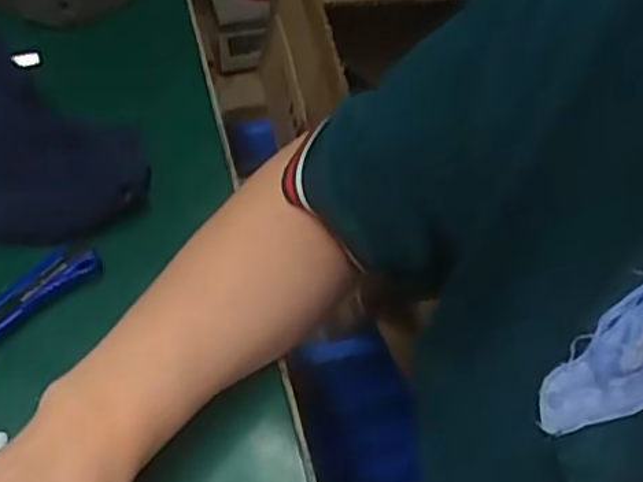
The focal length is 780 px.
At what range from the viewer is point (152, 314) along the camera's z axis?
0.349 m

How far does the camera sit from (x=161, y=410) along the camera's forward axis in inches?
12.67

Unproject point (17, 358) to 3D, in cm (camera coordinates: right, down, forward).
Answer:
(-15.5, 5.9, 38.3)

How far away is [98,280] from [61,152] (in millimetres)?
81

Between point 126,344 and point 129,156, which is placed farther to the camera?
point 129,156

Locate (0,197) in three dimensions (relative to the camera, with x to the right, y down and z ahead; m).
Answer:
(-0.175, -0.023, 0.420)

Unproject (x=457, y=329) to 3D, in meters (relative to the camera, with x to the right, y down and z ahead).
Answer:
(0.049, 0.033, 0.286)

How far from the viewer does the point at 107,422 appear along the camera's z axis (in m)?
0.305

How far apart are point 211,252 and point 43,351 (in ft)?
0.341

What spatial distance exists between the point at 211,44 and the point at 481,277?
1169 millimetres

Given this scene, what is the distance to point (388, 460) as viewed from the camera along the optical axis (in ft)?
2.855

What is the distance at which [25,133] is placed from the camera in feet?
1.459

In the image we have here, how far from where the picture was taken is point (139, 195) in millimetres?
448

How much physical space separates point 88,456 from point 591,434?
0.607ft

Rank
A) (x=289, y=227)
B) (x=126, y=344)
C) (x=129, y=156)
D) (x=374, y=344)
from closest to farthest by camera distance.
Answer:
(x=126, y=344)
(x=289, y=227)
(x=129, y=156)
(x=374, y=344)

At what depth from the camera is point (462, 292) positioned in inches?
11.08

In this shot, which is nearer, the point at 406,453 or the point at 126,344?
the point at 126,344

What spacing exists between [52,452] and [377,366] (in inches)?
17.11

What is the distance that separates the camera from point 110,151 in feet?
1.513

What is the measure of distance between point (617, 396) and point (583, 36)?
10.6 cm

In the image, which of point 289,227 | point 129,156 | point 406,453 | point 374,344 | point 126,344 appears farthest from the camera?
point 406,453

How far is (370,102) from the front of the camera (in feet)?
1.131

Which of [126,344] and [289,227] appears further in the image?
[289,227]
